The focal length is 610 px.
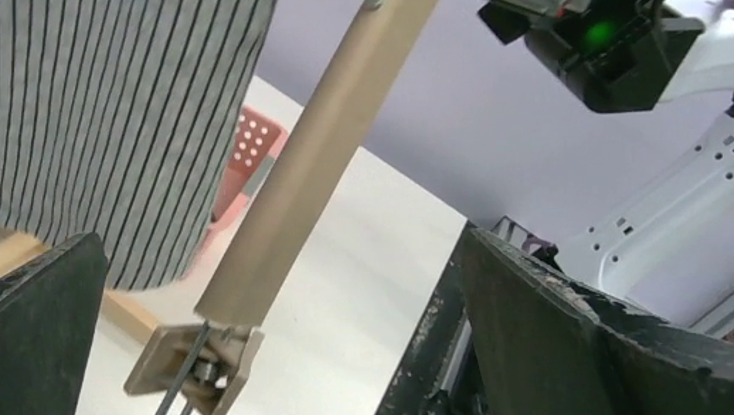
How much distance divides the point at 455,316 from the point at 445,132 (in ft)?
1.001

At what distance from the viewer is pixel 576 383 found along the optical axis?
0.092 m

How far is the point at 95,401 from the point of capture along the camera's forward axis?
43.8 centimetres

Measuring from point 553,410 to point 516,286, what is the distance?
2.2cm

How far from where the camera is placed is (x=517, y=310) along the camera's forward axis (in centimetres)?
11.3

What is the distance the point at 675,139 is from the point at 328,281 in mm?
486

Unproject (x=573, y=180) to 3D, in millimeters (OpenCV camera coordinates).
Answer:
(280, -39, 885)

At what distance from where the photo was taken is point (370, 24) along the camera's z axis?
0.522ft

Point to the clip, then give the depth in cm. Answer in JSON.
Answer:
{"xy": [192, 367], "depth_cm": 16.4}

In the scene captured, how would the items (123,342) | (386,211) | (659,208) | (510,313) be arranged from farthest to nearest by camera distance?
(386,211), (659,208), (123,342), (510,313)

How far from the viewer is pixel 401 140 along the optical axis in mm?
946

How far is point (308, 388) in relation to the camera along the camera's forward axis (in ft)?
1.787

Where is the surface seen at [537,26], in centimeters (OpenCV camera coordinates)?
(9.7, -10.5, 36.0)

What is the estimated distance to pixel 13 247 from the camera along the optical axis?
0.444 m

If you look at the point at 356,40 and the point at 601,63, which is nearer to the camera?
the point at 356,40

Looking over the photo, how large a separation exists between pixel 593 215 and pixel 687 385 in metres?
0.874

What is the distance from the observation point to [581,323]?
93 millimetres

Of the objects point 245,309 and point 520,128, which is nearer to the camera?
point 245,309
